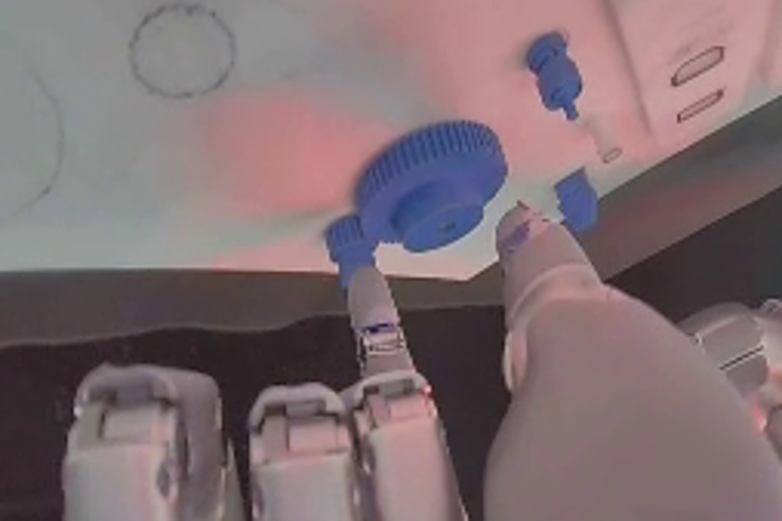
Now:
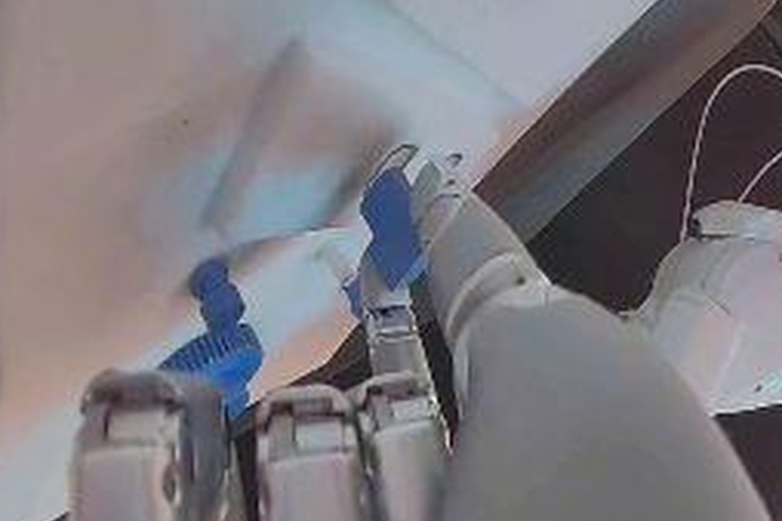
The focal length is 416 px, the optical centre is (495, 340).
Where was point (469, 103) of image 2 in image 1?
[756, 52]
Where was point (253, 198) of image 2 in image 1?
out of view
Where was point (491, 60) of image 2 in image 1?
out of view
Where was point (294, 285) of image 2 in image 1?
[551, 139]
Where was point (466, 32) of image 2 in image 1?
out of view
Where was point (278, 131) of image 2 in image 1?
out of view
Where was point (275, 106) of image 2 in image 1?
out of view
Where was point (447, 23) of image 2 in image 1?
out of view
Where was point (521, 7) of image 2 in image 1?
out of view
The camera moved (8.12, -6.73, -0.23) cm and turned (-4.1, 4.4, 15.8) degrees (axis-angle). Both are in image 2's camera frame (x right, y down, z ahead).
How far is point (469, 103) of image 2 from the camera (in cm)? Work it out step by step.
Same point in image 1: (756, 52)
Lens distortion: too large to triangulate
Estimated depth: about 14.8 cm
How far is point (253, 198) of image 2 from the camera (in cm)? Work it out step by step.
Same point in image 1: out of view, so can't triangulate
Estimated depth: about 10.0 cm
